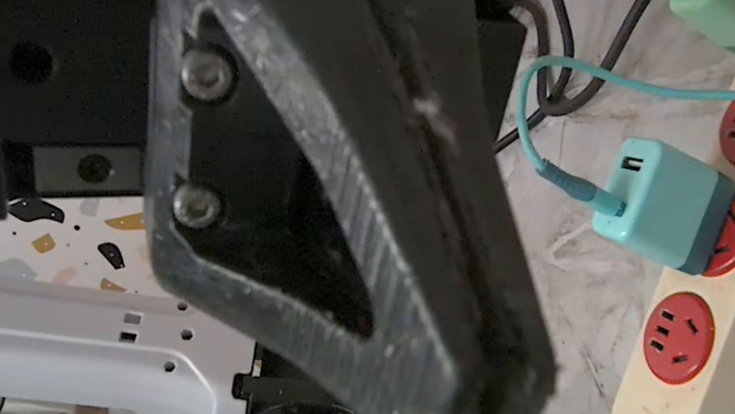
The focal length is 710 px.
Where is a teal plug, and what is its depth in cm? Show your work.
Position in the image: (675, 194)
Edges: (609, 182), (721, 228)
Size in the image = √((721 − 609)² + (228 − 182)²) = 121 px
True size ≈ 4.9 cm
Depth = focal length × true size / size in the image = 710 × 4.9 / 121 = 28.8 cm
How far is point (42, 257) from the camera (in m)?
0.698
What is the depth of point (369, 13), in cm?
9.0
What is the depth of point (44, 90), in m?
0.115
